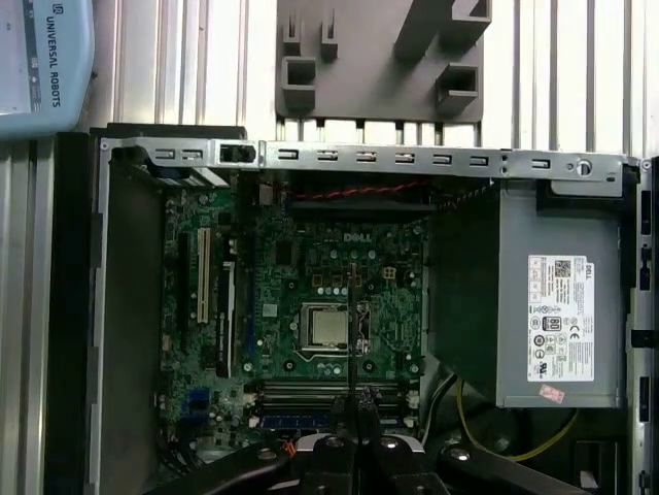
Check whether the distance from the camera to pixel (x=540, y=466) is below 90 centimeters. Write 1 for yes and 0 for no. 1
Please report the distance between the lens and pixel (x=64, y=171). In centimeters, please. 22.4 centimeters
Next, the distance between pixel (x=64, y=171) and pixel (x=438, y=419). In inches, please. 14.7 inches
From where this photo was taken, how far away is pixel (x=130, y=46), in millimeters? 395 millimeters
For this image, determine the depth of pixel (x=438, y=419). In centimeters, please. 40.0 centimeters
